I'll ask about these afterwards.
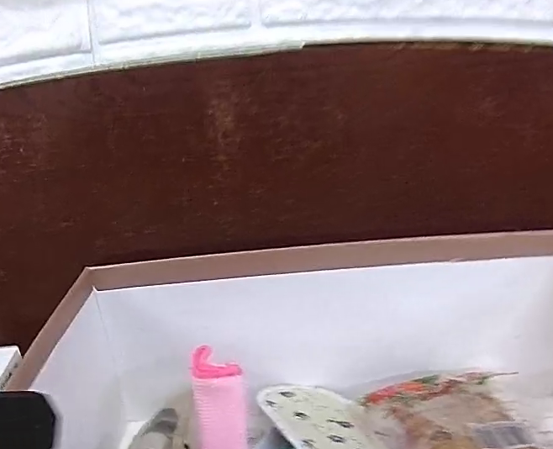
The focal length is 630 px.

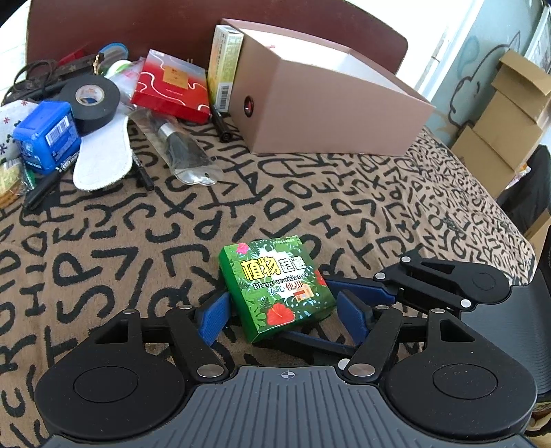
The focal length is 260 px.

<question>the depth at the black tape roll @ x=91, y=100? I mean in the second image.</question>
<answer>Approx. 196 mm.</answer>
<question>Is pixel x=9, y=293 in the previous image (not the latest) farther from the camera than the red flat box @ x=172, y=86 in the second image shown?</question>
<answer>Yes.</answer>
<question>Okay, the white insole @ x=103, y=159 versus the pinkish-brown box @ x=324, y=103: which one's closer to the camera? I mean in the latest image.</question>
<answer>The white insole.</answer>
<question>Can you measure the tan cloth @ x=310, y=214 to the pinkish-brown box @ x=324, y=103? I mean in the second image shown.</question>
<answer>Approx. 129 mm.</answer>
